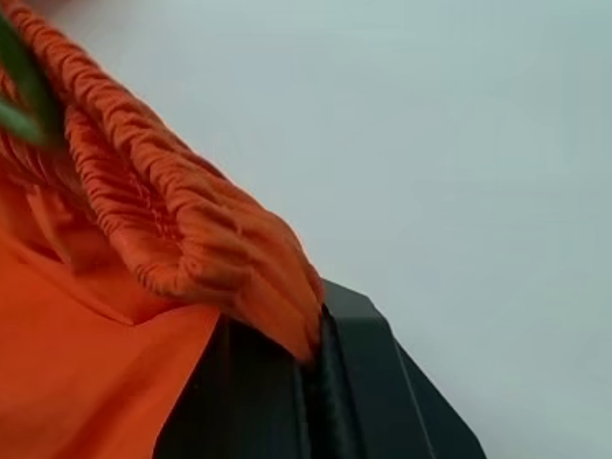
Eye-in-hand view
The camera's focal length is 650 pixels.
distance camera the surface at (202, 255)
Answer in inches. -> roughly 2.7 inches
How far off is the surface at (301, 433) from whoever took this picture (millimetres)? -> roughly 63 millimetres
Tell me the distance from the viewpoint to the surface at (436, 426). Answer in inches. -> roughly 2.6 inches
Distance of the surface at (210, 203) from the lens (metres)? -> roughly 0.071 metres
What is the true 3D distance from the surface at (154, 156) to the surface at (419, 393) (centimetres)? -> roughly 3.8 centimetres
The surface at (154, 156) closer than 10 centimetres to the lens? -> yes
